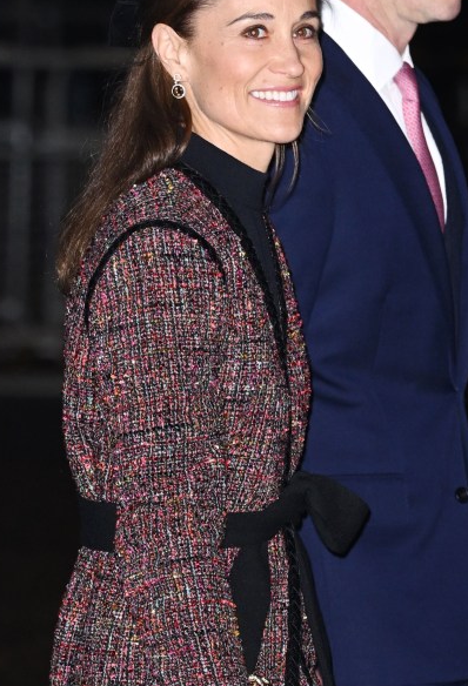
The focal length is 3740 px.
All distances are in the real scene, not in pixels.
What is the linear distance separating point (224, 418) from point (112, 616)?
0.95 feet

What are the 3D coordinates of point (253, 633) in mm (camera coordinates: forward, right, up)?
(4881, 25, -380)

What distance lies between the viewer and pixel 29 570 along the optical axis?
42.1ft

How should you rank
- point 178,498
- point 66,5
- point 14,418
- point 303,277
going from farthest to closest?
point 66,5, point 14,418, point 303,277, point 178,498

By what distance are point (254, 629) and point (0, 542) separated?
8629mm

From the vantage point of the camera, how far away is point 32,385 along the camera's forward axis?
59.9 feet

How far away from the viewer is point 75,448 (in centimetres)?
487

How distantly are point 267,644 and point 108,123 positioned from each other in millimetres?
807

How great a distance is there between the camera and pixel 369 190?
5.82 m

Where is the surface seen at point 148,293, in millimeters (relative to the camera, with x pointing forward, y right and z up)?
(4596, -105, 61)

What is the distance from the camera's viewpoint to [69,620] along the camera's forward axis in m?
4.86

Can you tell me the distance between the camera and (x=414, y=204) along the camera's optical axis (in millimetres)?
5917

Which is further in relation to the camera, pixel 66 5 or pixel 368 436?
pixel 66 5

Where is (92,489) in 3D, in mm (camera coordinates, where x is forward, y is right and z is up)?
(4864, -184, -190)

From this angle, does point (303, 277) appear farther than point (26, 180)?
No

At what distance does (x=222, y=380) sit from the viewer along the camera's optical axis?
4.76 meters

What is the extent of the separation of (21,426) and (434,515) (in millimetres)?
11119

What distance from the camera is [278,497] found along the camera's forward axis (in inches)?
196

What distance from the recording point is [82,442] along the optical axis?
4.86 metres

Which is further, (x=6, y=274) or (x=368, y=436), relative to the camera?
(x=6, y=274)

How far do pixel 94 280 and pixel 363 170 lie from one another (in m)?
1.22

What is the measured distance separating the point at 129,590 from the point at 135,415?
0.21m

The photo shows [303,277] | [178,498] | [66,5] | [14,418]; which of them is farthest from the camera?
[66,5]
